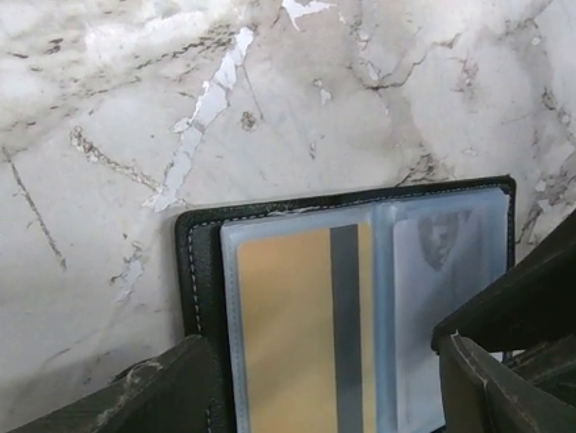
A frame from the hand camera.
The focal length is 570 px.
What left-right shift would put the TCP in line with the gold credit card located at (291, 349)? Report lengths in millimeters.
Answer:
Approximately 13 millimeters to the left.
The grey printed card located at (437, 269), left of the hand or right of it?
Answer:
Pretty sure it's right.
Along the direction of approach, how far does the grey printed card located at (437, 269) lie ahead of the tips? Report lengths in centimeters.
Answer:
Looks like 6.4 centimeters.
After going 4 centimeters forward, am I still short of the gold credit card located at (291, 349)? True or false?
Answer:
false
